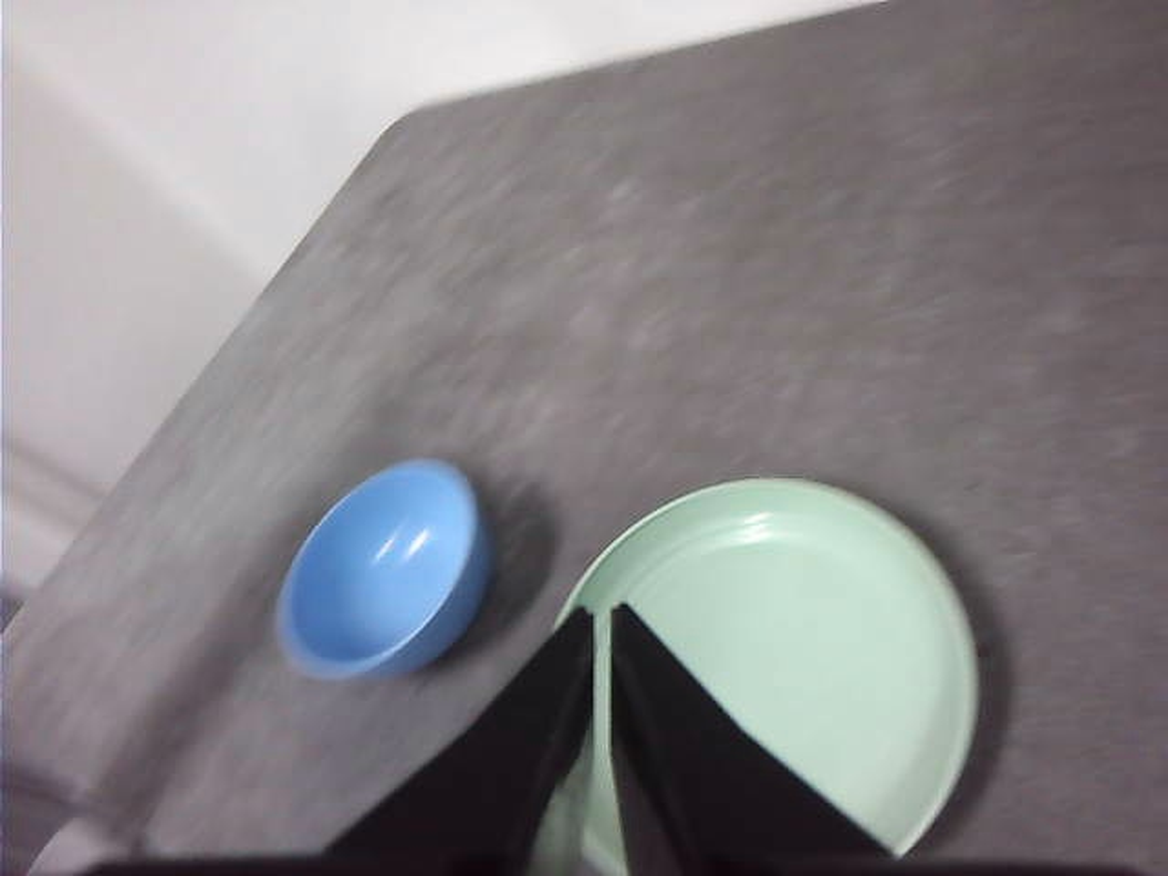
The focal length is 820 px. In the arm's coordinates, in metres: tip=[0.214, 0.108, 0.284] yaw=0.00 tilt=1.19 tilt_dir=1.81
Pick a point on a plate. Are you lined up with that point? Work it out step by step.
Plate: at (803, 639)
Spot straight below the gripper: below the image
Error right in the image ≈ -0.031 m
Error up in the image ≈ 0.131 m
Image right, in the arm's axes = (cos(yaw), sin(yaw)) = (cos(0.00), sin(0.00)) = (1.000, 0.000)
Image up, in the arm's axes = (-sin(yaw), cos(yaw)) = (0.000, 1.000)
Move = error right × image right + error up × image up = -0.031 × (1.000, 0.000) + 0.131 × (0.000, 1.000) = (-0.031, 0.131) m
Goal = tip + move = (0.214, 0.108) + (-0.031, 0.131) = (0.183, 0.239) m
Length of the move = √((-0.031)² + 0.131²) = 0.135 m
Lined up (within 0.02 m)? 0.135 ≥ 0.02, so no
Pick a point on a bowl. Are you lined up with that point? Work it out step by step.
Bowl: at (385, 572)
Spot straight below the gripper: below the image
Error right in the image ≈ -0.283 m
Error up in the image ≈ 0.235 m
Image right, in the arm's axes = (cos(yaw), sin(yaw)) = (cos(0.00), sin(0.00)) = (1.000, 0.000)
Image up, in the arm's axes = (-sin(yaw), cos(yaw)) = (0.000, 1.000)
Move = error right × image right + error up × image up = -0.283 × (1.000, 0.000) + 0.235 × (0.000, 1.000) = (-0.283, 0.235) m
Goal = tip + move = (0.214, 0.108) + (-0.283, 0.235) = (-0.069, 0.343) m
Length of the move = √((-0.283)² + 0.235²) = 0.368 m
Lined up (within 0.02 m)? 0.368 ≥ 0.02, so no
